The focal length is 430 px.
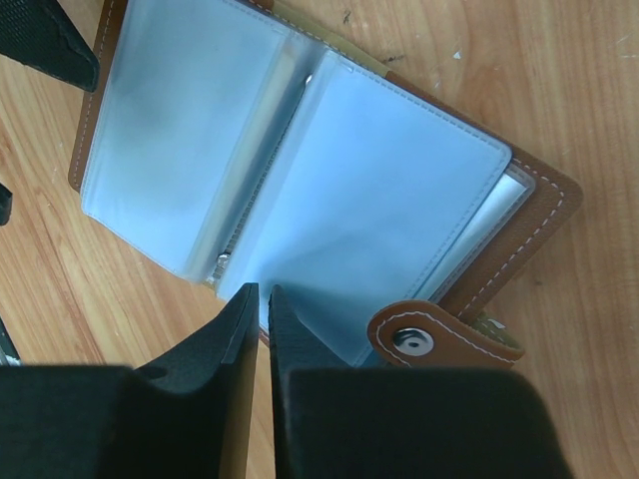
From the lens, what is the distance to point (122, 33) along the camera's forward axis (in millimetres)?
134

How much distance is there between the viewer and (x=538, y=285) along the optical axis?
136 millimetres

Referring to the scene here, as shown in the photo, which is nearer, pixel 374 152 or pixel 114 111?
pixel 374 152

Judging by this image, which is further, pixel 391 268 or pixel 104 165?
pixel 104 165

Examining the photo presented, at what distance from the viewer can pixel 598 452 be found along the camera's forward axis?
0.15 metres

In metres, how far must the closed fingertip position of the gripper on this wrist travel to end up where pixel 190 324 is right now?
0.06

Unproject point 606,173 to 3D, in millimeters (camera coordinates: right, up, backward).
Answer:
(76, 18, -121)

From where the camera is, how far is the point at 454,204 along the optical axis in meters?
0.11

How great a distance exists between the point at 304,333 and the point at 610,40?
0.10 m

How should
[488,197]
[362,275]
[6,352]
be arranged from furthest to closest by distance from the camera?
[6,352]
[362,275]
[488,197]

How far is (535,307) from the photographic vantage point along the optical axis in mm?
138

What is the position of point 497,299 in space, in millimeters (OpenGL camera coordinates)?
(56, -19, -141)

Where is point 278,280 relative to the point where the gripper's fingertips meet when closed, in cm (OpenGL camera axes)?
(0.6, 0.5, 0.2)

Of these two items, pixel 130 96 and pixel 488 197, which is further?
pixel 130 96

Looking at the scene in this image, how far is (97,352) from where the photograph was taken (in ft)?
0.69

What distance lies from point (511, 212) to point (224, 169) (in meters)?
0.08

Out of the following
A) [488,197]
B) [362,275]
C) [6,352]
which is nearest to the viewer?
[488,197]

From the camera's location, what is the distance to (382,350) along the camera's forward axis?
0.11 metres

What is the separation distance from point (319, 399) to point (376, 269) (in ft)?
0.32

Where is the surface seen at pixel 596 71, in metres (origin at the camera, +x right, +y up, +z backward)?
(0.070, 0.043, -0.115)

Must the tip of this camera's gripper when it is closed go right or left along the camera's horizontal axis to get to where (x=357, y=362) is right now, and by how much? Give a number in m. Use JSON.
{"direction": "right", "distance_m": 0.032}

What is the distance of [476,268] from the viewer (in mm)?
116

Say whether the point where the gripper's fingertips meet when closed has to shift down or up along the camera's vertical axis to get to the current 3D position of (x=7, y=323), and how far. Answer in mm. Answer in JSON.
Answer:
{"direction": "down", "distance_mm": 29}

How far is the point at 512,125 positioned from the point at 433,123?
0.03 meters

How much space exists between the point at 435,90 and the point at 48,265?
0.629 feet

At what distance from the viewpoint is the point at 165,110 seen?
0.14 metres

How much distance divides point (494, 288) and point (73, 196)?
0.562ft
